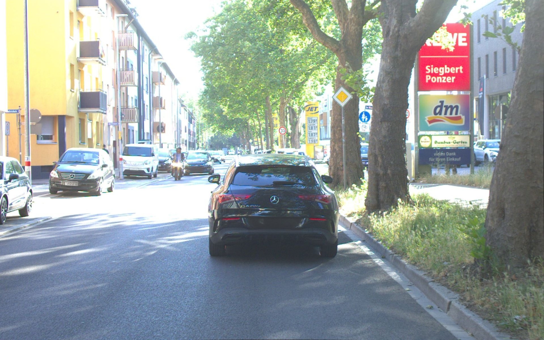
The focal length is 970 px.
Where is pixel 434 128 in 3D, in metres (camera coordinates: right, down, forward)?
(6.30, -1.46, 37.18)

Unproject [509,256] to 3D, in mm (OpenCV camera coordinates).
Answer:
(2311, 864, 9371)

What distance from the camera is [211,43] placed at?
68099 mm

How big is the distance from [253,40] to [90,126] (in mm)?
14796

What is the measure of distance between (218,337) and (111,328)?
97cm

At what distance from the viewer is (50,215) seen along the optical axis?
23.1m

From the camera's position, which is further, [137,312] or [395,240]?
[395,240]

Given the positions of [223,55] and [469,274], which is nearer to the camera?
[469,274]

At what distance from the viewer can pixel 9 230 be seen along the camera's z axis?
19.0 meters

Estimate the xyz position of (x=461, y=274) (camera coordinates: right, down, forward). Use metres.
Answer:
(1.95, 1.10, 9.90)

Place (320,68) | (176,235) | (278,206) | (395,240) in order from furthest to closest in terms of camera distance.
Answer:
(320,68) → (176,235) → (395,240) → (278,206)

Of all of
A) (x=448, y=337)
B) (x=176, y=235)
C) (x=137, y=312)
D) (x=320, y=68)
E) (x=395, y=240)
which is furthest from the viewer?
(x=320, y=68)

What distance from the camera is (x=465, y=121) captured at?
1464 inches

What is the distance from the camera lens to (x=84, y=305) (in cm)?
956

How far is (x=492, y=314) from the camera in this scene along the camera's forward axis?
8.29 m

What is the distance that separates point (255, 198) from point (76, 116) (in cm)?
4167

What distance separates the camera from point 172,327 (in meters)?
8.22

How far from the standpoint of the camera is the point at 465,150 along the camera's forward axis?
122ft

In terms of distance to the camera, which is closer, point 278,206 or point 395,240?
point 278,206

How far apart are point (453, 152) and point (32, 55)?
23.9 meters

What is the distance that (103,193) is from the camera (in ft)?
111

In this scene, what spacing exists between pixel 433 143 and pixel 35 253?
2481cm

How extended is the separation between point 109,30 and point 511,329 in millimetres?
57638
